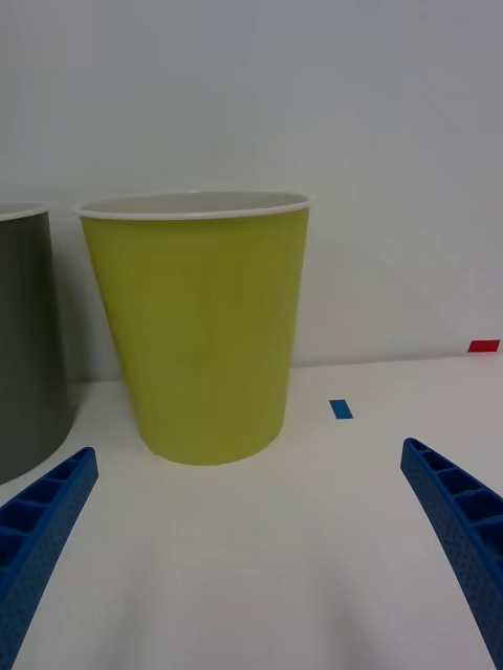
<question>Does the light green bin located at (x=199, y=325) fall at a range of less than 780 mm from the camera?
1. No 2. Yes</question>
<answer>2</answer>
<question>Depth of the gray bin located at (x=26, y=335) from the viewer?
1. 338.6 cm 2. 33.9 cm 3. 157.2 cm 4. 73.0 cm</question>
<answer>2</answer>
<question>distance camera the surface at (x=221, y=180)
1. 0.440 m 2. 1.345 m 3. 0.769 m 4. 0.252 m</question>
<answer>1</answer>
